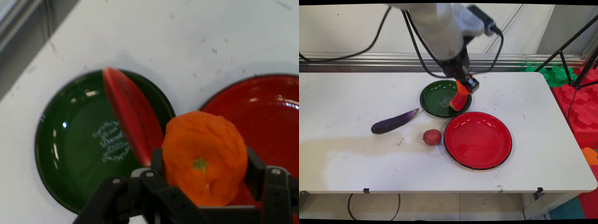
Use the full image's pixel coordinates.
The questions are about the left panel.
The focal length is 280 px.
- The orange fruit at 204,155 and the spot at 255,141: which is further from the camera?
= spot at 255,141
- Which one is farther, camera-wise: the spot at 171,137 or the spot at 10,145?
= spot at 10,145
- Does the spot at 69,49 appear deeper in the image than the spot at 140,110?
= yes
